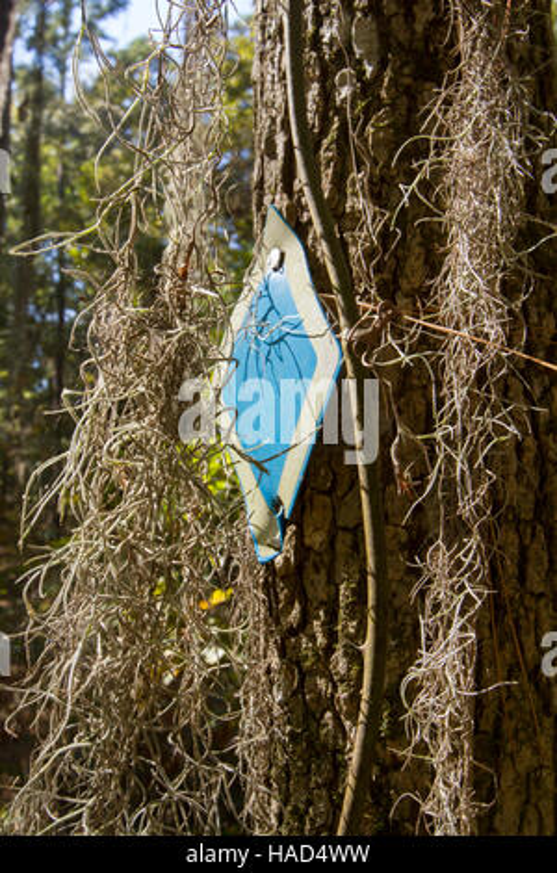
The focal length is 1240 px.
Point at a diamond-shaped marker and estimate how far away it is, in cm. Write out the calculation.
Location: (277, 381)
Opposite edges: (266, 560), (277, 210)
Apparent size = sqrt((277 - 266)**2 + (560 - 210)**2) = 350 px
Real size ~ 14.5 cm
Depth = focal length * real size / apparent size = 1240 * 14.5 / 350 = 51.4 cm
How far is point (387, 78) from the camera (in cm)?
50.4
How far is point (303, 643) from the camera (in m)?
0.508
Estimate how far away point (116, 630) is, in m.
0.491
